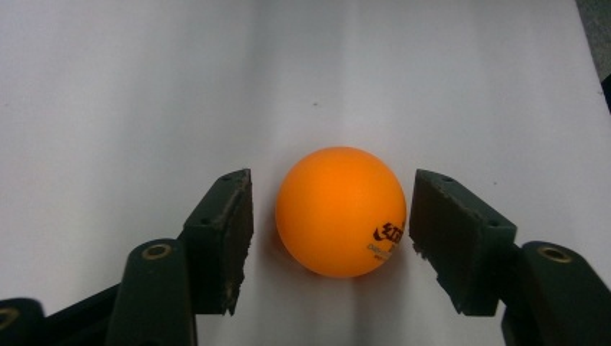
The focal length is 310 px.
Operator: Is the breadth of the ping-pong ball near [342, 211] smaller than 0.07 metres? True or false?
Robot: true
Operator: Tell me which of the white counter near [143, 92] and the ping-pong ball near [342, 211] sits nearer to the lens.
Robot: the ping-pong ball
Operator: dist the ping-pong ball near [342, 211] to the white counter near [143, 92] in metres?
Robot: 0.109 metres
